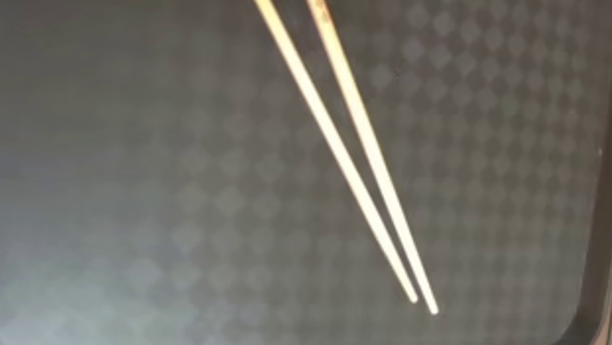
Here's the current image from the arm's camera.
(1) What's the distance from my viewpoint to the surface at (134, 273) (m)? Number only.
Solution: 0.296
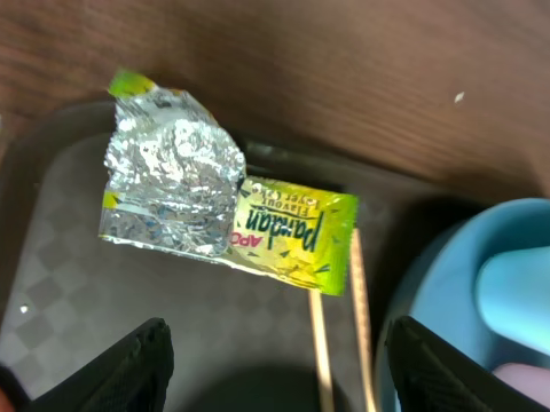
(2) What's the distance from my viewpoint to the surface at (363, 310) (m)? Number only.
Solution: 0.220
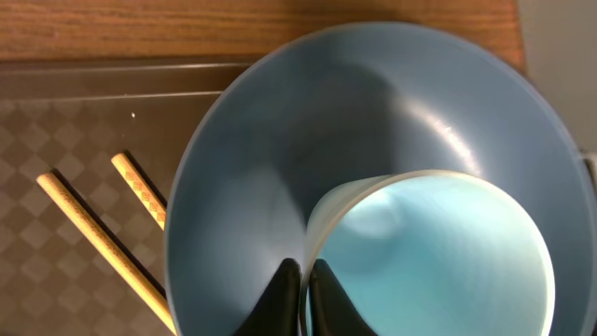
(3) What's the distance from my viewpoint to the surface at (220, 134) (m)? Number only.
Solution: 0.139
